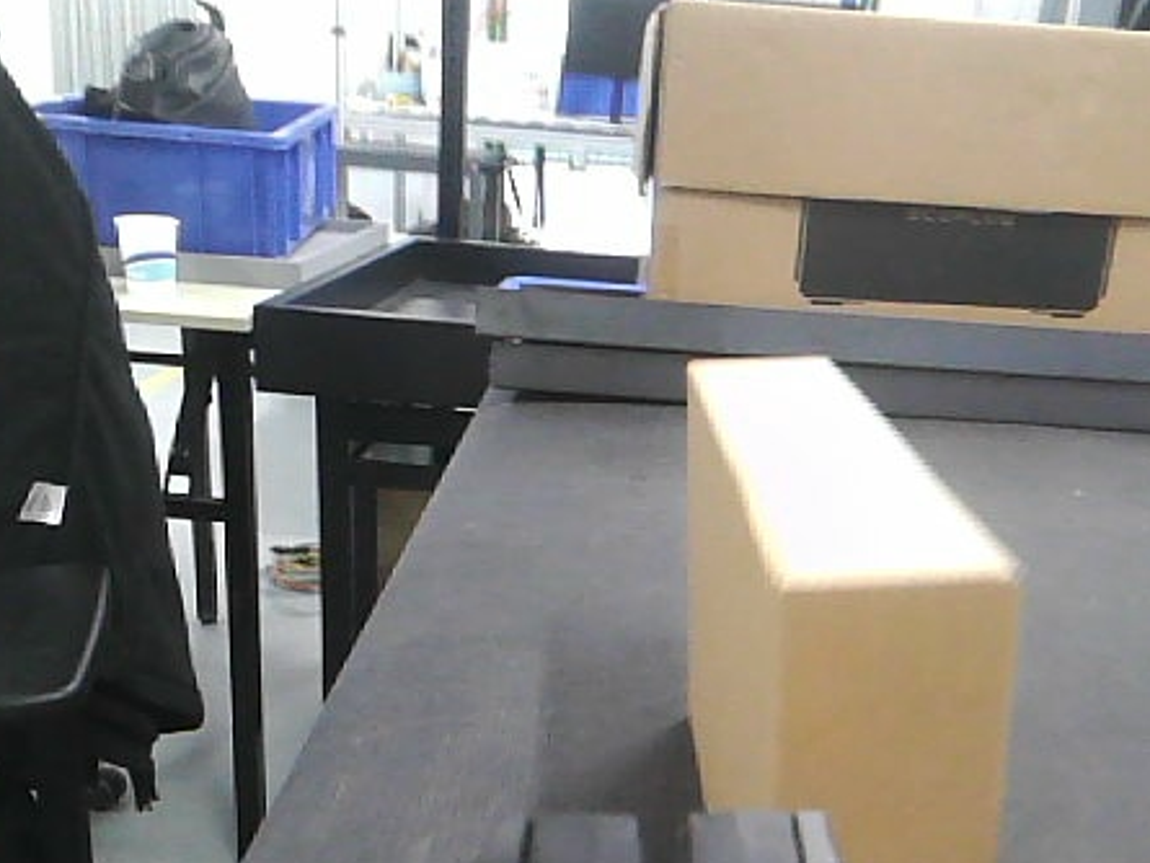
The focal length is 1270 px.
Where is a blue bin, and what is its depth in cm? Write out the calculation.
Position in the image: (244, 189)
Edges: (186, 248), (187, 127)
Size in the image = √((187 − 186)² + (248 − 127)²) = 121 px
True size ≈ 15.5 cm
Distance from the camera = focal length × true size / size in the image = 1270 × 15.5 / 121 = 162.7 cm
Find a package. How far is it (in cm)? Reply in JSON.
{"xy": [848, 161], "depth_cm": 98.6}
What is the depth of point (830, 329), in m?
1.007
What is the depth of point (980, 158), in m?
0.988
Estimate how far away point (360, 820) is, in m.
0.461
